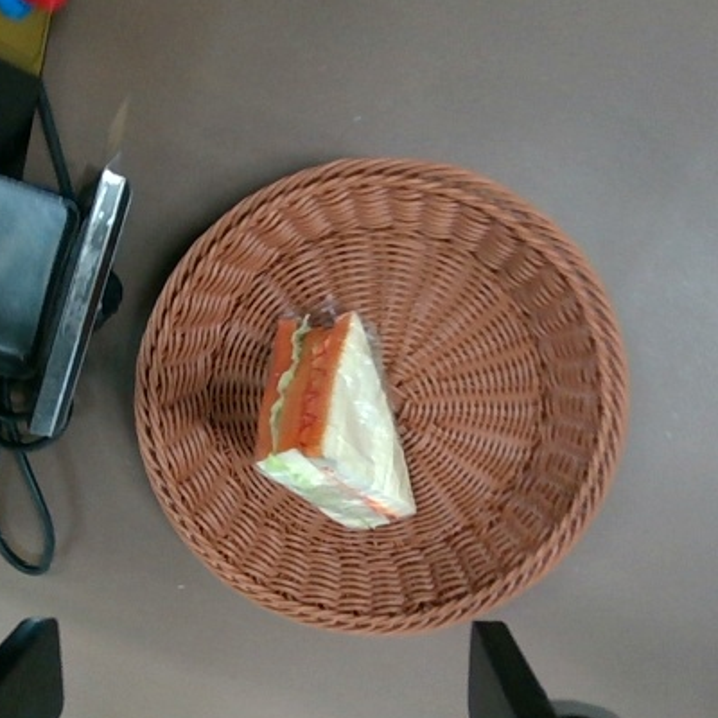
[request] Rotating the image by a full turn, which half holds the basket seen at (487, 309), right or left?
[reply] right
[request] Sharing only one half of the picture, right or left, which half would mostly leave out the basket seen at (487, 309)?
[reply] left
